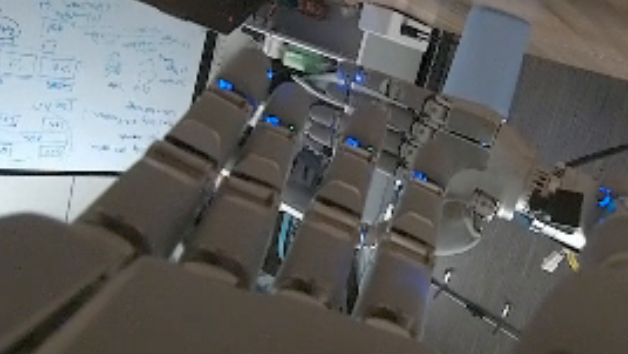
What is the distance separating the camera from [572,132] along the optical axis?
77.86 inches

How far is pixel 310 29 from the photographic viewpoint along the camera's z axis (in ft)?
7.983

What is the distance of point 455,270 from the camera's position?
2.122 meters

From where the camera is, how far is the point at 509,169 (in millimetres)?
345

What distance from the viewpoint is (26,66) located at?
202.1 centimetres

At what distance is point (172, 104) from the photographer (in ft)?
7.768

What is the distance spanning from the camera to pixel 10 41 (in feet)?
6.451

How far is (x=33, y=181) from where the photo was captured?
2367 millimetres

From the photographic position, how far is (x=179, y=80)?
235.5 centimetres
